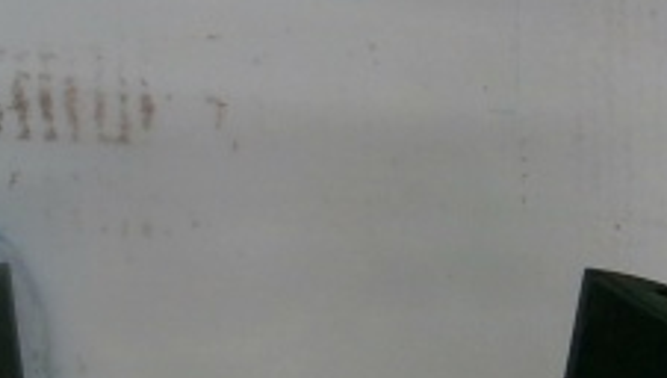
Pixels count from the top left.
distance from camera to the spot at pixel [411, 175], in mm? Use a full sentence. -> The spot at pixel [411, 175] lies at roughly 333 millimetres from the camera.
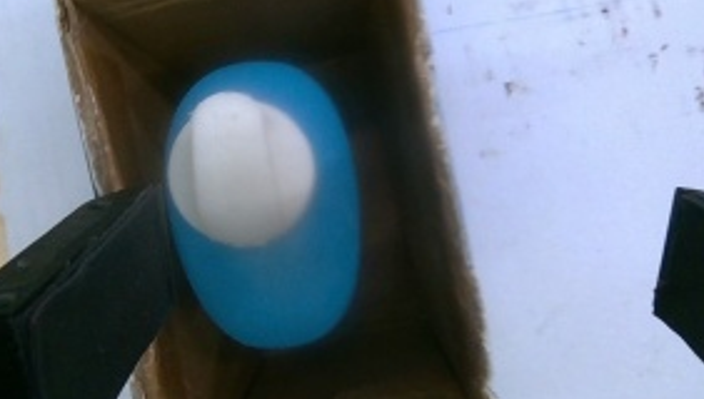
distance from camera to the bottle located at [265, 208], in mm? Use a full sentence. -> The bottle located at [265, 208] lies at roughly 117 millimetres from the camera.
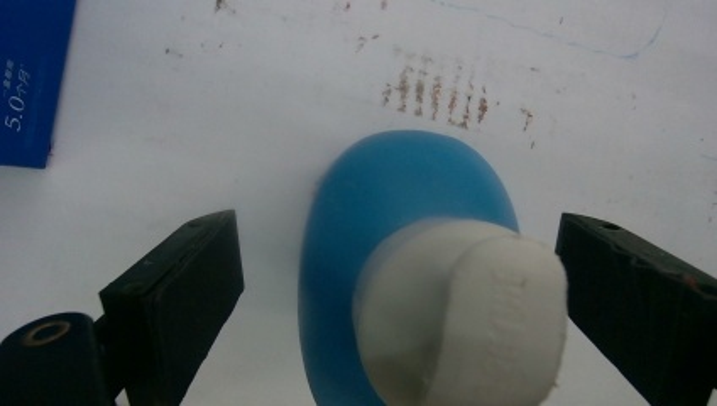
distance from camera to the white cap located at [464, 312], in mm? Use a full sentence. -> The white cap located at [464, 312] lies at roughly 45 millimetres from the camera.
